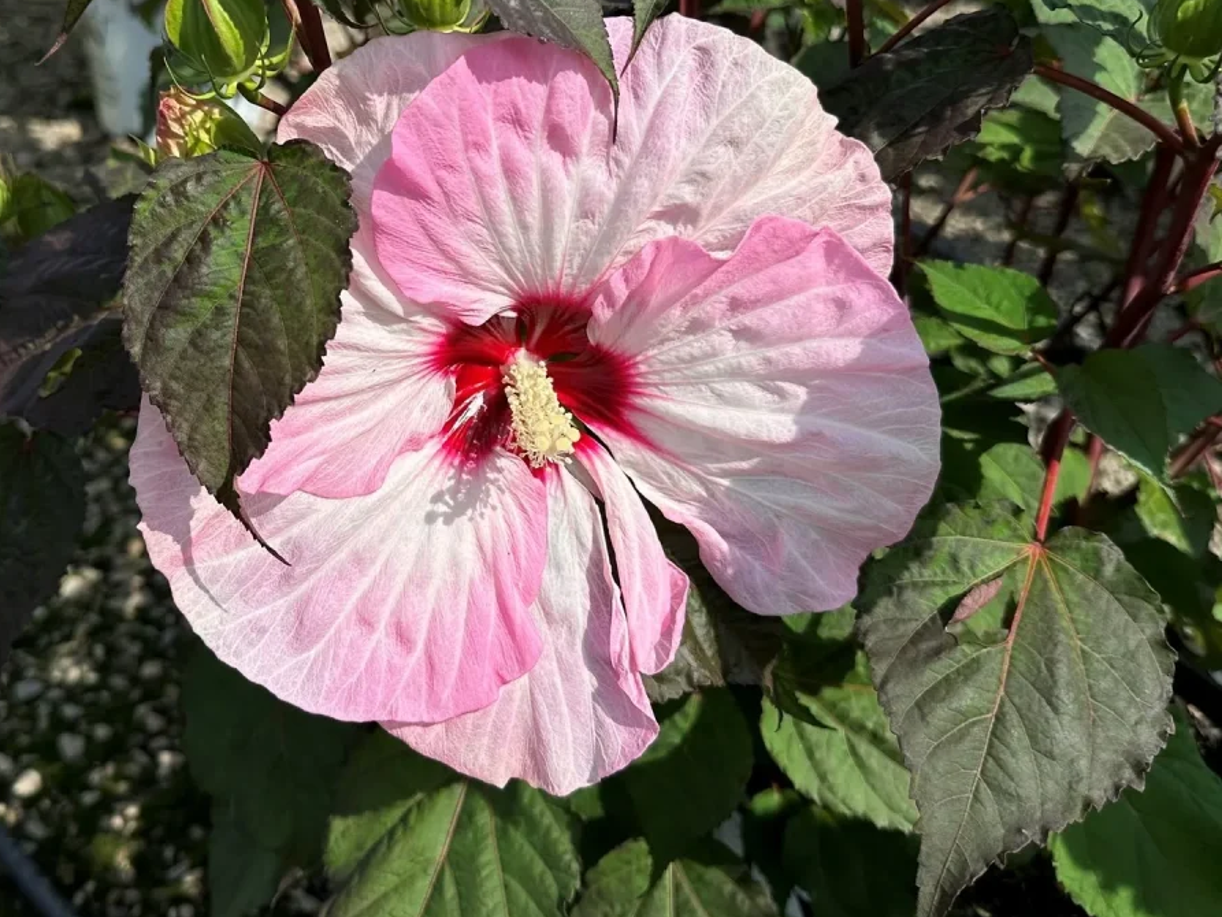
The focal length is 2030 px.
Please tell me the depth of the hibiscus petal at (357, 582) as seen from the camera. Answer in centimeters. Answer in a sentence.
The distance from the camera to the hibiscus petal at (357, 582) is 47.8 centimeters.

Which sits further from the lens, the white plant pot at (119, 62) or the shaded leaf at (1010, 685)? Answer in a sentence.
Of the shaded leaf at (1010, 685) and the white plant pot at (119, 62), the more distant from the viewpoint is the white plant pot.

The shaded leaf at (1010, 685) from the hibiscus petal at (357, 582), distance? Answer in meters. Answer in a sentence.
The estimated distance from the hibiscus petal at (357, 582) to the shaded leaf at (1010, 685) is 0.177 meters.

